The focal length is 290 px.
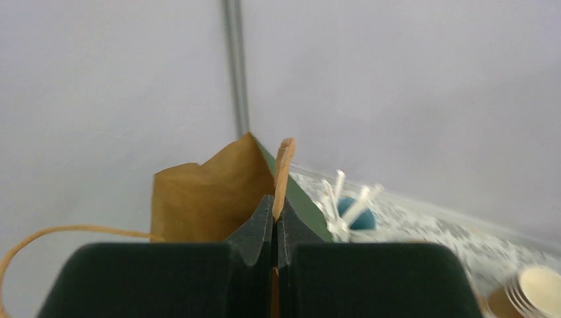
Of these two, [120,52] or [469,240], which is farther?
[469,240]

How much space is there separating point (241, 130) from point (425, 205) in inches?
20.68

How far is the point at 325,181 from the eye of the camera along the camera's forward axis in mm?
549

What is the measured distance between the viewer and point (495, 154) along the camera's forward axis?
569 millimetres

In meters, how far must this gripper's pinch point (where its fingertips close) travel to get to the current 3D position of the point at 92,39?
0.29

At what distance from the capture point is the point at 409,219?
0.72m

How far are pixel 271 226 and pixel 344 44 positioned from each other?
499 millimetres

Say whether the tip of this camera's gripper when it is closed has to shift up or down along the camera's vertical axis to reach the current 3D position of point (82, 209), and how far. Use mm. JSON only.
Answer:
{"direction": "down", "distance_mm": 41}

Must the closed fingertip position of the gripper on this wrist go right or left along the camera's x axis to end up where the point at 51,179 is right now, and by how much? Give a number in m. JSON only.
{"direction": "left", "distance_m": 0.248}

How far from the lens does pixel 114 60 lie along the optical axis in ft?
1.10

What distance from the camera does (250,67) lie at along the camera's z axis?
638 millimetres

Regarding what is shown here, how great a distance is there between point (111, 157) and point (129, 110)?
67 millimetres

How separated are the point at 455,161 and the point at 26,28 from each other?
28.15 inches

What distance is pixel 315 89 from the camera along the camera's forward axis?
0.61 metres

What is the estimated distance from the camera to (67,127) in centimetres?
30.5

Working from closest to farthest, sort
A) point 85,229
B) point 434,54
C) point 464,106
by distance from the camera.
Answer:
point 85,229, point 434,54, point 464,106

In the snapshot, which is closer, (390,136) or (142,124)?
(142,124)

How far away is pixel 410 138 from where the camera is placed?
24.24 inches

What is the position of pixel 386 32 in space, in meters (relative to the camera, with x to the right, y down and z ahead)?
(0.179, -0.222, 0.482)

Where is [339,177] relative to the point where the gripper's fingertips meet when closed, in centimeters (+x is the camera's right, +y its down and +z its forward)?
(11.3, 1.2, 39.9)

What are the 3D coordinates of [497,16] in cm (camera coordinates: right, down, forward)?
(31.6, -21.4, 41.3)

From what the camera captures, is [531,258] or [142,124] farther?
[531,258]

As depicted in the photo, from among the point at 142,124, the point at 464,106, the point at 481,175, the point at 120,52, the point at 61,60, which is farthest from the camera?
the point at 481,175

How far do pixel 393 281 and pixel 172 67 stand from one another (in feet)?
1.55

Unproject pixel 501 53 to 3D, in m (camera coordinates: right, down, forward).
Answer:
(0.346, -0.170, 0.443)

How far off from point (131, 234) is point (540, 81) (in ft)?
2.29

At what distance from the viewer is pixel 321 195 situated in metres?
0.76
